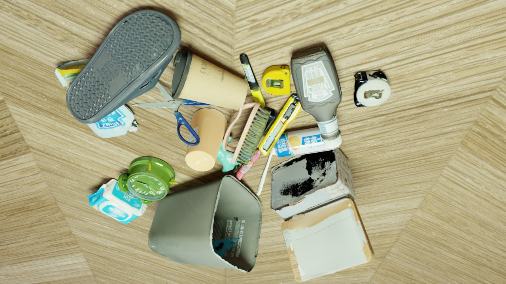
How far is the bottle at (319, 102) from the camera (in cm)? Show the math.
Opposite edges: (306, 48), (334, 148)
True span parallel to the image plane: about 19.5 cm
Span in the image = sqrt((334 - 306)^2 + (148 - 48)^2) = 104 px
Focal length: about 360 px
Distance = focal length * true span / span in the image = 360 * 19.5 / 104 = 67.5 cm
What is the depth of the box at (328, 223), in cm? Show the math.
Opposite edges: (302, 154), (335, 272)
True span parallel to the image plane: about 26.3 cm
Span in the image = sqrt((335 - 302)^2 + (272 - 154)^2) = 123 px
Distance = focal length * true span / span in the image = 360 * 26.3 / 123 = 77.0 cm
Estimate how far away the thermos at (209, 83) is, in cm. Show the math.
Opposite edges: (173, 73), (249, 86)
True span parallel to the image plane: about 14.3 cm
Span in the image = sqrt((249 - 173)^2 + (86 - 73)^2) = 77 px
Distance = focal length * true span / span in the image = 360 * 14.3 / 77 = 66.9 cm
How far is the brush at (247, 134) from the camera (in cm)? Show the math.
Opposite edges: (260, 103), (230, 162)
True span parallel to the image plane: about 13.6 cm
Span in the image = sqrt((260 - 230)^2 + (162 - 103)^2) = 66 px
Distance = focal length * true span / span in the image = 360 * 13.6 / 66 = 74.2 cm
